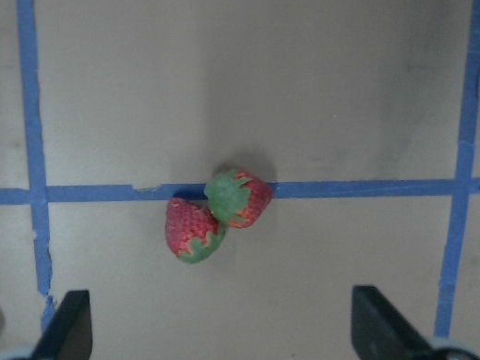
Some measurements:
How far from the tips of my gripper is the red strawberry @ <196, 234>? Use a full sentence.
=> The red strawberry @ <196, 234> sits 6.1 cm from the gripper's fingertips.
